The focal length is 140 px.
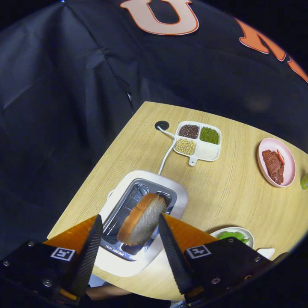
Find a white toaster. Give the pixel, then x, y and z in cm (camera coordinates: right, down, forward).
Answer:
[126,263], at (-3.1, 18.8, 14.5)

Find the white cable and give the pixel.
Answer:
(168, 149)

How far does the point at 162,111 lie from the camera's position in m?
0.61

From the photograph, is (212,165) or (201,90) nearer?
(212,165)

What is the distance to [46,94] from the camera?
0.49 meters

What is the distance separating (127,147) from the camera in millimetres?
511

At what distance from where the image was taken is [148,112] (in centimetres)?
62.5

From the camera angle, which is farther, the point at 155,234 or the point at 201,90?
the point at 201,90

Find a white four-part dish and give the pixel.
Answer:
(209, 152)

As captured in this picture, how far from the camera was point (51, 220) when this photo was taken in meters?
0.65

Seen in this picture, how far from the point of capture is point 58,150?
66.4 centimetres

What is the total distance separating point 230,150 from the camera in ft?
1.45

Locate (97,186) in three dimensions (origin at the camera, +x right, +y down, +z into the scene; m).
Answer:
(-0.187, 0.125, 0.426)

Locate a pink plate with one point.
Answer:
(288,169)

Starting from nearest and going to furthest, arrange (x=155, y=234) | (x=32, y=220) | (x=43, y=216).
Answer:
(x=155, y=234) < (x=32, y=220) < (x=43, y=216)

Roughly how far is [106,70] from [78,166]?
2.402 feet

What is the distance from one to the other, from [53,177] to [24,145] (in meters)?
0.30

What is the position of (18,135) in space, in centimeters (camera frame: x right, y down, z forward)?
(-62.3, -11.1, 42.0)

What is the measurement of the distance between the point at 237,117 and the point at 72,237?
76.2 centimetres

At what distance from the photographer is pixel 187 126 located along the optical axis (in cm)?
51.7

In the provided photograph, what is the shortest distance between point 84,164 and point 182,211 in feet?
2.79
